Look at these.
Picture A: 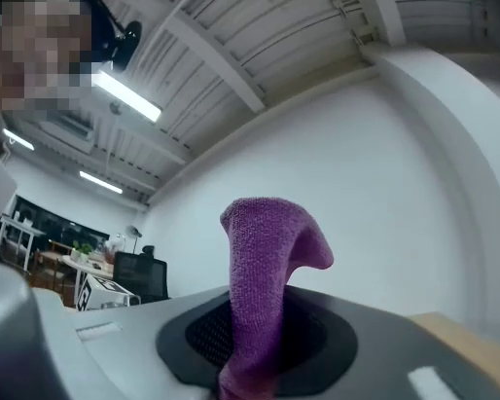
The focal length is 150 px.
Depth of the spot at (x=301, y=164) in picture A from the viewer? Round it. around 104 centimeters
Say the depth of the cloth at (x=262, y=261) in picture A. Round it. around 7 centimeters
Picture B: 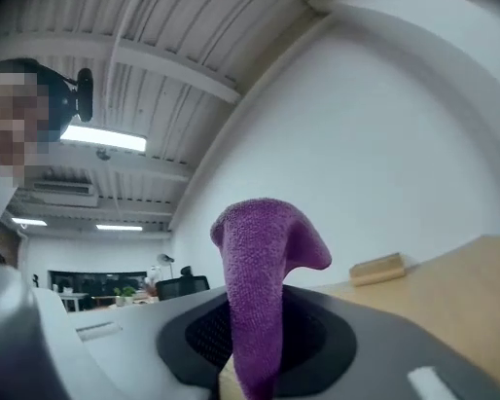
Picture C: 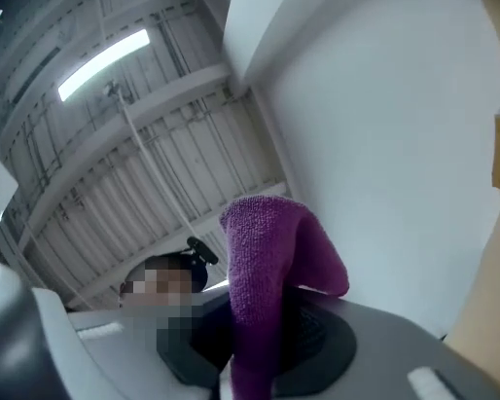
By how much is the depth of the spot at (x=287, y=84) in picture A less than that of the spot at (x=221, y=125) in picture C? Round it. 32 centimeters
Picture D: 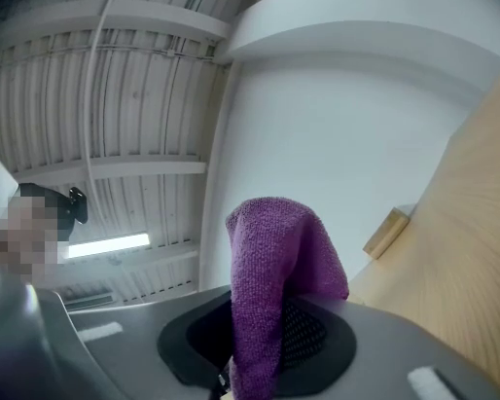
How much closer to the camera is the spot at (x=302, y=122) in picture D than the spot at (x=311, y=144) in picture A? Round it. 20 centimeters
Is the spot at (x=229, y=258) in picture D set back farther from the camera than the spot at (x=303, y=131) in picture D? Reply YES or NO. YES
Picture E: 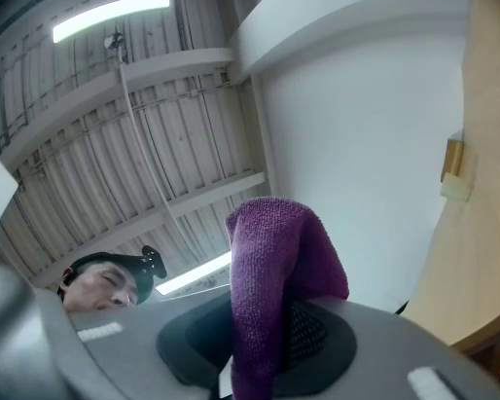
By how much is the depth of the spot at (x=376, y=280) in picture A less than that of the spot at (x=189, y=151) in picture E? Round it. 123 centimeters
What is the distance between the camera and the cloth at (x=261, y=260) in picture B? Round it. around 7 centimeters
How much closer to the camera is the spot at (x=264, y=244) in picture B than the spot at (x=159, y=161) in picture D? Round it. 141 centimeters
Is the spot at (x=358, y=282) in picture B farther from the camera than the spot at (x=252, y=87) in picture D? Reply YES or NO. NO
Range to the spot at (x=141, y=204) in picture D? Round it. around 181 centimeters
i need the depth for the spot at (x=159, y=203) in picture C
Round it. around 177 centimeters
